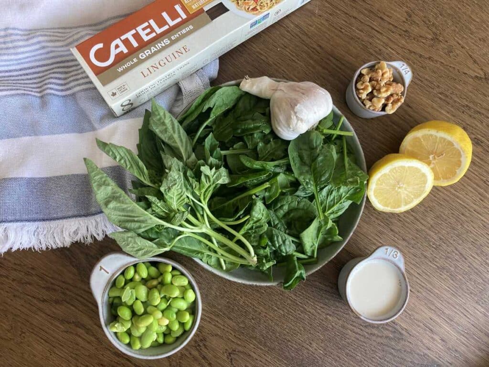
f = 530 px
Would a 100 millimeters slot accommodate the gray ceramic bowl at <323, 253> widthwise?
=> nope
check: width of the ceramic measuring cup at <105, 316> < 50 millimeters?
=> nope
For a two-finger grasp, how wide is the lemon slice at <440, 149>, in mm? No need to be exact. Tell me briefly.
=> A gripper closing on the lemon slice at <440, 149> needs an opening of about 63 millimeters.
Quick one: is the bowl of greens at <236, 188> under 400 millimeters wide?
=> yep
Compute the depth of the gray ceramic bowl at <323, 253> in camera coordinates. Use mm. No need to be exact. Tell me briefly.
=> The estimated depth of the gray ceramic bowl at <323, 253> from the camera is 478 millimeters.
